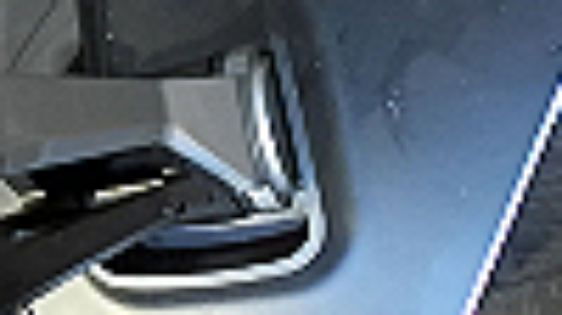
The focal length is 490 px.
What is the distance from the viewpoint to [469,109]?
366 mm

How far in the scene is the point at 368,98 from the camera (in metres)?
0.381

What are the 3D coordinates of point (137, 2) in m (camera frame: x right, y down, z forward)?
(-0.136, -0.148, 0.448)

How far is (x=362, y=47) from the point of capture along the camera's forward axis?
1.260ft

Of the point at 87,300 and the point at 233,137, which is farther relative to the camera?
the point at 87,300

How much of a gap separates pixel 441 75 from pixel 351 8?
85mm

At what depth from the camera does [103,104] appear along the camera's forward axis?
7.64 inches

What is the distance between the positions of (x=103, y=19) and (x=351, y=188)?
0.285 meters

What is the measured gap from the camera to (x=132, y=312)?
0.419 meters

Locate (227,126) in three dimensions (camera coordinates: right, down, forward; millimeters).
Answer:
(-32, -19, 294)

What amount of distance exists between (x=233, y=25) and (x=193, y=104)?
185mm

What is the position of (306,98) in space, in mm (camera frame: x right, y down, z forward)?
(19, -47, 393)

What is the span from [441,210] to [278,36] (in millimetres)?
180

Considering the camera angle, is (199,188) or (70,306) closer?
(199,188)

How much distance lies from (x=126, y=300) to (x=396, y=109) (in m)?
0.274

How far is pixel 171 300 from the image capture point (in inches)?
16.11

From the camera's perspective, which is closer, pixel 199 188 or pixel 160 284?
pixel 199 188

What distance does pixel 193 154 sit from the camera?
26.1 cm

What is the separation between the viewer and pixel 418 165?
37.3 centimetres

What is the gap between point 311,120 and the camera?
0.391 metres

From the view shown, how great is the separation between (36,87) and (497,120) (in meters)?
0.309
